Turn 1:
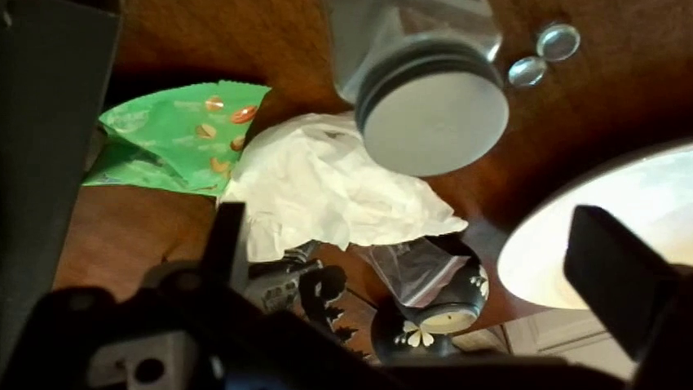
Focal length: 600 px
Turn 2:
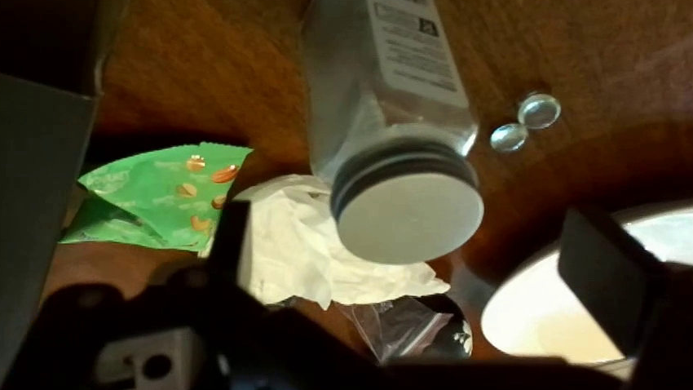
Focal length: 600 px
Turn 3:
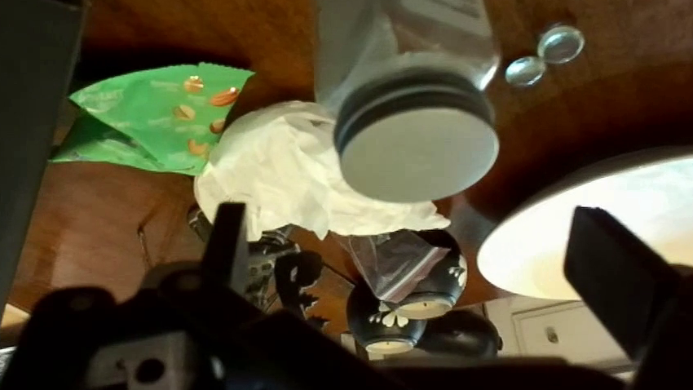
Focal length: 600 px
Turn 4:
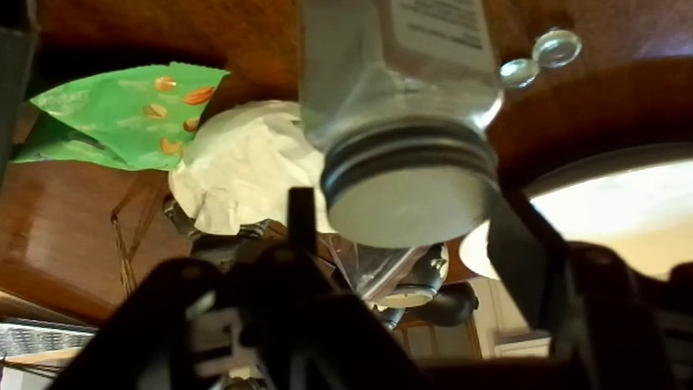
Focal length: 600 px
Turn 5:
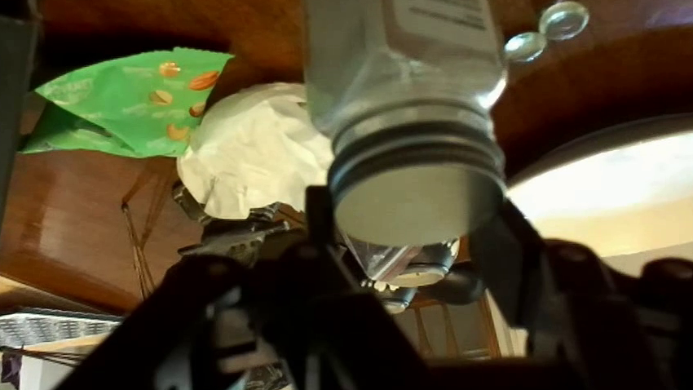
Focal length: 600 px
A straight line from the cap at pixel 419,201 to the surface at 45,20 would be 17.8 cm long.
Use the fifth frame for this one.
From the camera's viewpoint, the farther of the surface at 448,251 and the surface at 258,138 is the surface at 448,251.
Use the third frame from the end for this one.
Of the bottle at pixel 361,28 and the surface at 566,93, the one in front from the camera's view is the bottle at pixel 361,28.
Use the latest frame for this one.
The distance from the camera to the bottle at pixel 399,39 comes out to 13.9 cm.
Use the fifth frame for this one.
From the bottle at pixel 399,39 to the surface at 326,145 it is 14.6 cm.
